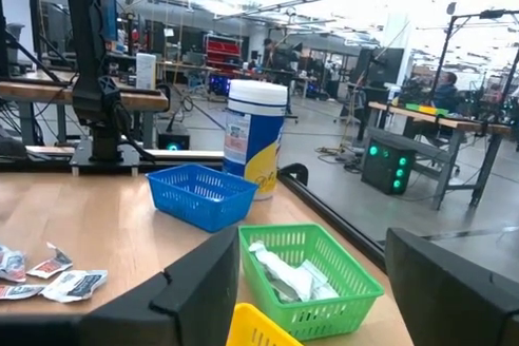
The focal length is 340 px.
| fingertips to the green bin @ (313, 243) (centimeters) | 35 |
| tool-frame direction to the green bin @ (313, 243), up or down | down |
